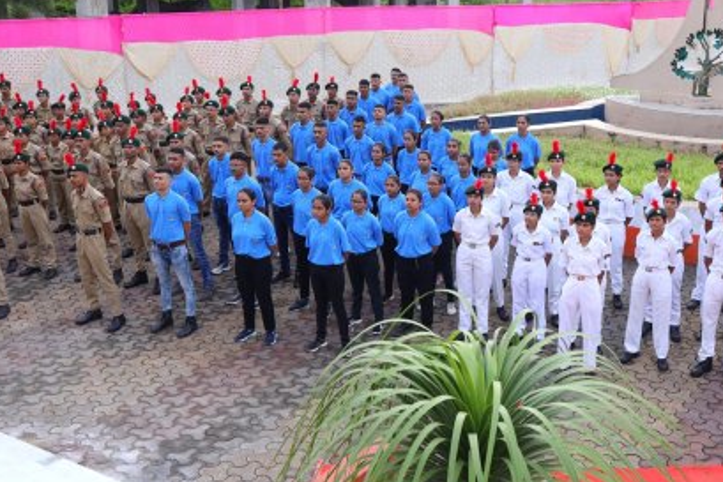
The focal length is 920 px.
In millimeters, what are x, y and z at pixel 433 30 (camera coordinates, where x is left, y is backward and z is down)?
(-1493, -18721, -4279)

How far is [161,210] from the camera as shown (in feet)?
29.3

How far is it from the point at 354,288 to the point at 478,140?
3.27 meters

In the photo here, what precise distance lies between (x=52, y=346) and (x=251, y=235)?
2.16 meters

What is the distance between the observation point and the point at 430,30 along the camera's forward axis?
61.3 feet

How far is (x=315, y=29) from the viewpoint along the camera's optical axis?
57.8 ft

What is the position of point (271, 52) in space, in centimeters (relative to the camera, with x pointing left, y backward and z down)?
(161, -1721, -346)

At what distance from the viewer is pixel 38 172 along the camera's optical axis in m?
11.9

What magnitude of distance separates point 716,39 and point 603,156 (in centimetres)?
322

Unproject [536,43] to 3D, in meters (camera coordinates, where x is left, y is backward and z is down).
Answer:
(-3.89, -20.15, -4.40)

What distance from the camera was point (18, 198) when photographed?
10.4m

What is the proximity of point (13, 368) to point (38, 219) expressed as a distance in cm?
255

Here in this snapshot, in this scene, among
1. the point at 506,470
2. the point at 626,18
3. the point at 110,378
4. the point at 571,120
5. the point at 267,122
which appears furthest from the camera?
the point at 626,18

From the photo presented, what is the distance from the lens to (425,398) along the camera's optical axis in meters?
3.26

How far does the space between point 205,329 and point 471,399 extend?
6.28 m

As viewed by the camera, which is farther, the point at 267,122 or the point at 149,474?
the point at 267,122

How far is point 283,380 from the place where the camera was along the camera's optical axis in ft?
26.1

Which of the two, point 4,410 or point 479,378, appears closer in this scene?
point 479,378

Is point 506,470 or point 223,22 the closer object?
point 506,470

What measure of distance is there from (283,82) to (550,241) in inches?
396

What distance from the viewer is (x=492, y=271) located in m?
8.76

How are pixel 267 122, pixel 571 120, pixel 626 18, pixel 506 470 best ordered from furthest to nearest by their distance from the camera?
1. pixel 626 18
2. pixel 571 120
3. pixel 267 122
4. pixel 506 470

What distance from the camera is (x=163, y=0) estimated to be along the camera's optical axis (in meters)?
37.3
